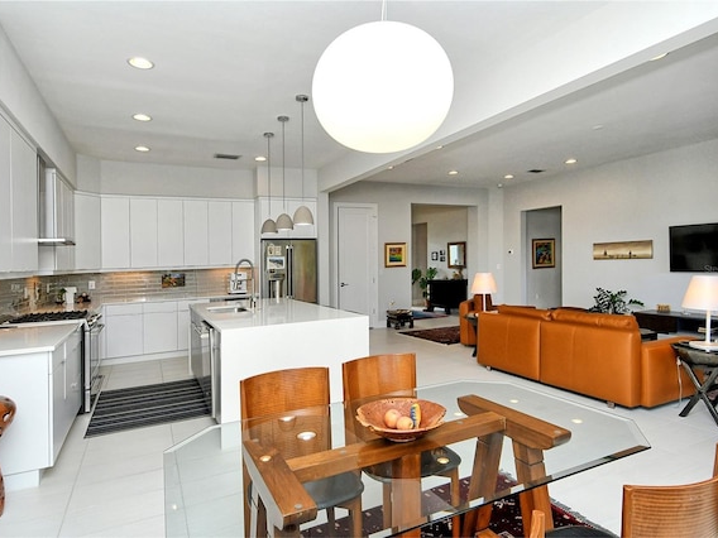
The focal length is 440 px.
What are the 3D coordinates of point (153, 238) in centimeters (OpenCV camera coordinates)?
(-294, -44, 617)

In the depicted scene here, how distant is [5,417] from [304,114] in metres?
3.43

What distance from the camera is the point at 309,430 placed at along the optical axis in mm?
1945

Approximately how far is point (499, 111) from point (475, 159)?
3.63 metres

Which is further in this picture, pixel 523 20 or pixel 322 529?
pixel 523 20

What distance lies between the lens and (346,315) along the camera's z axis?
13.1 ft

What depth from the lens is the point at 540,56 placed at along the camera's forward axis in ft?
9.96

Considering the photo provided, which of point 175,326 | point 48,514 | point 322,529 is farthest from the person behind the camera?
point 175,326

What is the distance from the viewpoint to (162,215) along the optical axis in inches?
245

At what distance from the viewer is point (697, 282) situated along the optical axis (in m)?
3.71

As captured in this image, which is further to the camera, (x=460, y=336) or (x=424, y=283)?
(x=424, y=283)

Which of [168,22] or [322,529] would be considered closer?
[322,529]

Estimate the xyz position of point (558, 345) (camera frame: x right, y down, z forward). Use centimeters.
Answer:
(201, 77, 450)

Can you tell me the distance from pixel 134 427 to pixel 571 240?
7.68 metres

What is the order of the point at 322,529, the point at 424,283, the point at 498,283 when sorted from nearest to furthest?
1. the point at 322,529
2. the point at 498,283
3. the point at 424,283

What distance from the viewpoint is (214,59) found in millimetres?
3199

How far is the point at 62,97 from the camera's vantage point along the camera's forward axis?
149 inches

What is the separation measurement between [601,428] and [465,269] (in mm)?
9474

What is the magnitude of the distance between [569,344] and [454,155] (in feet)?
11.0

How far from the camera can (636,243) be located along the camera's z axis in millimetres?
7160

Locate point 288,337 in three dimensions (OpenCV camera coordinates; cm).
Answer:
(-58, 57, 361)

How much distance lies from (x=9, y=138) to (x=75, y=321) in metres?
1.67

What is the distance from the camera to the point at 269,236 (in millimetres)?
6522
